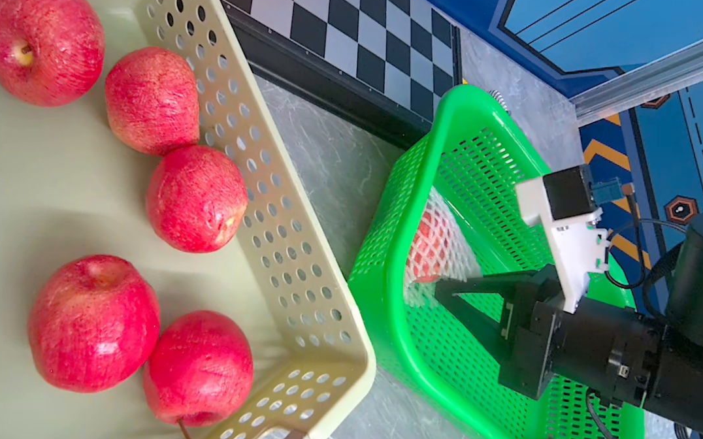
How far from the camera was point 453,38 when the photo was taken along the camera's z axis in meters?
0.522

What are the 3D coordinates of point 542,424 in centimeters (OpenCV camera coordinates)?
(21.4, 21.8, 51.3)

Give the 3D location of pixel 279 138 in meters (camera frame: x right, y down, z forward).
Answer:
(-0.044, -0.045, 0.262)

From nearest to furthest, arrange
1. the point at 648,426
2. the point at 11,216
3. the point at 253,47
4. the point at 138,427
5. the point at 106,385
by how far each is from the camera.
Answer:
the point at 106,385 < the point at 11,216 < the point at 138,427 < the point at 253,47 < the point at 648,426

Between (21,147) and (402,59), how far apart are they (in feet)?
1.093

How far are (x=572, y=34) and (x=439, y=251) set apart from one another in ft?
1.678

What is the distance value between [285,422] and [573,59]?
2.465ft

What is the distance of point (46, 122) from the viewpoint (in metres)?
0.250

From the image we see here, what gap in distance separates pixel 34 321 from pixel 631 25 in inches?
32.32

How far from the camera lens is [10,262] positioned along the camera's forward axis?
0.225 meters

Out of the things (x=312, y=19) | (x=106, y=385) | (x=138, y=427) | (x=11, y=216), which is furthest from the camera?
(x=312, y=19)

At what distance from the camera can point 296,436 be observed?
23.2 cm

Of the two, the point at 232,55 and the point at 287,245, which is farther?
the point at 287,245

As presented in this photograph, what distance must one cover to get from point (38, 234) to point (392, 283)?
209 millimetres

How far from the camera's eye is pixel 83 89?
0.783 ft

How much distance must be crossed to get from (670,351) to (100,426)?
1.137ft

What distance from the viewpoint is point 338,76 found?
0.375 meters

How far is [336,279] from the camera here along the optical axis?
10.61 inches

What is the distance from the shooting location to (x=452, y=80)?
0.501m

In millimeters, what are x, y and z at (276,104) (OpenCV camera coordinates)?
(-66, -93, 373)

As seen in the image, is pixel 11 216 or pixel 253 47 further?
pixel 253 47

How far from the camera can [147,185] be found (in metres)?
0.282

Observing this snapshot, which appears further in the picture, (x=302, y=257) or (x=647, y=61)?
(x=647, y=61)
